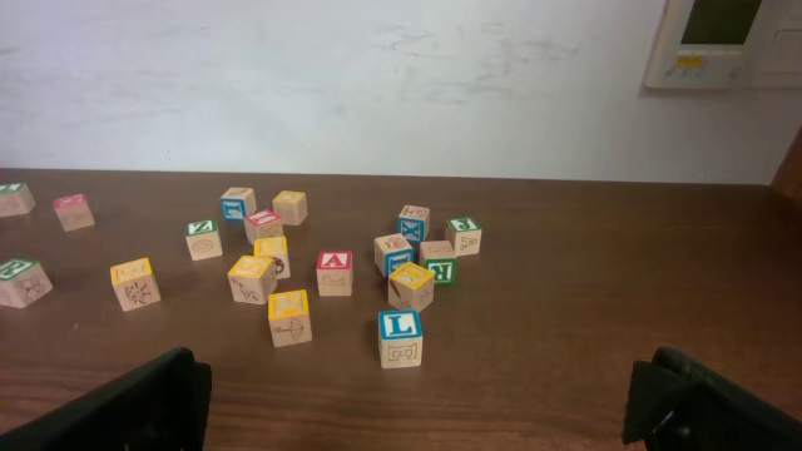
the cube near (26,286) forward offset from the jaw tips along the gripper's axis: 23 cm.
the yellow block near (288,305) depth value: 32 cm.
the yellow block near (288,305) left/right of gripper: Left.
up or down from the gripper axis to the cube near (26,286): Down.
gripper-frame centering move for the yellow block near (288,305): Left: 9 cm, down: 12 cm.
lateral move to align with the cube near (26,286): Left: 33 cm.
